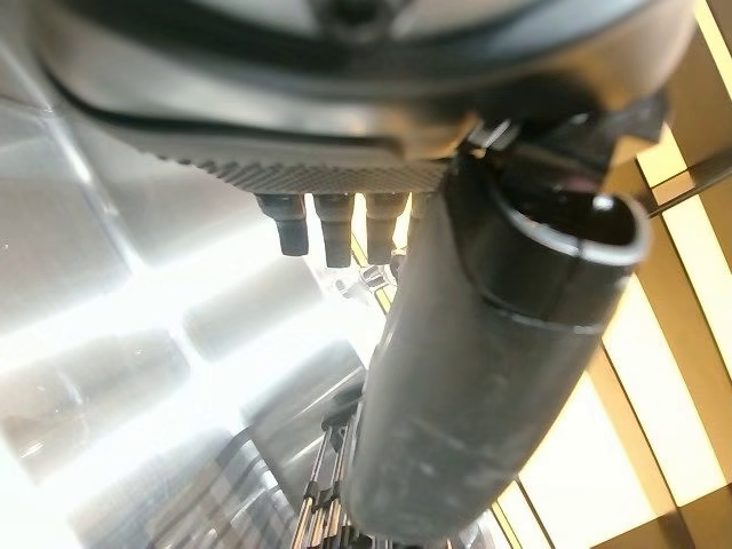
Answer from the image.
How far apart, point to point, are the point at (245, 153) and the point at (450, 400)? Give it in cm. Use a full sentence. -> The direct distance between the point at (245, 153) and the point at (450, 400) works out to 5.8 cm.
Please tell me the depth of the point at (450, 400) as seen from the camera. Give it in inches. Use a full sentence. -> From the lens, the point at (450, 400) is about 2.3 in away.
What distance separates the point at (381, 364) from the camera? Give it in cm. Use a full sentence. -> From the lens, the point at (381, 364) is about 7.0 cm away.
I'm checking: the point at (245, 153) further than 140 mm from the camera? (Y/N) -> N
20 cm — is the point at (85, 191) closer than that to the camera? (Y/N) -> N
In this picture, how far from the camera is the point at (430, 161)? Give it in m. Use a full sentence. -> Looking through the camera, the point at (430, 161) is about 0.068 m away.
